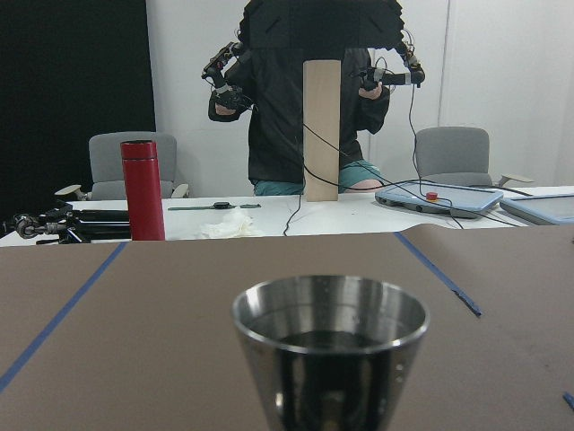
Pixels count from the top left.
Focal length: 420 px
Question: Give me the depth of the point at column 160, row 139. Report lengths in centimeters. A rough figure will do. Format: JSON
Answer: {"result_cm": 213}

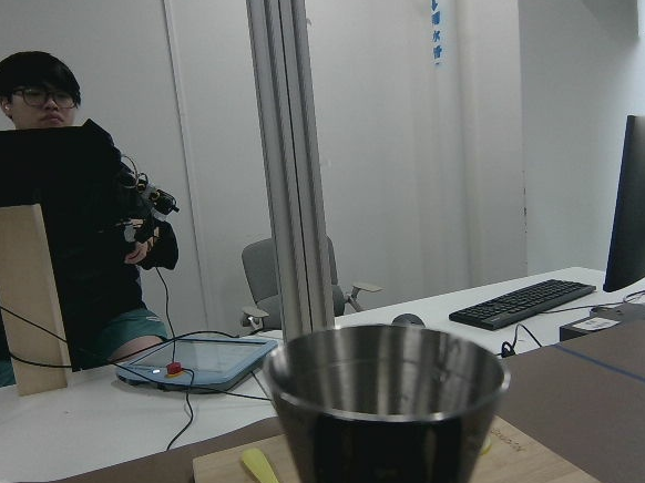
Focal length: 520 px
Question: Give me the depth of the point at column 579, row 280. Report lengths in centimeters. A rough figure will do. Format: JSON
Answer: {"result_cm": 155}

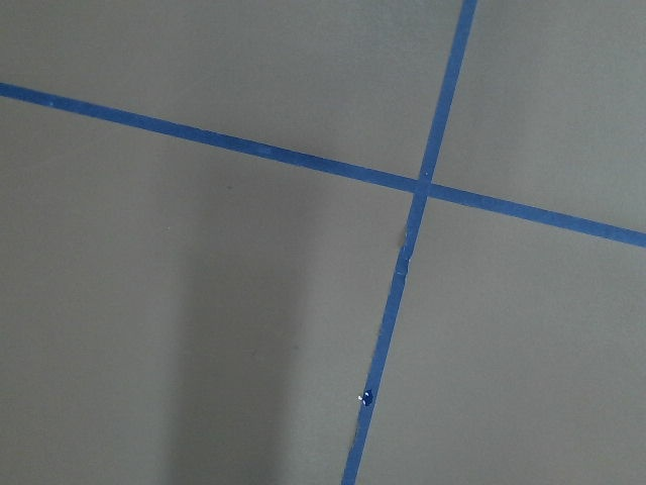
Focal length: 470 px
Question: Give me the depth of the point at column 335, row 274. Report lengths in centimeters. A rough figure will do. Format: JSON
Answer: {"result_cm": 35}

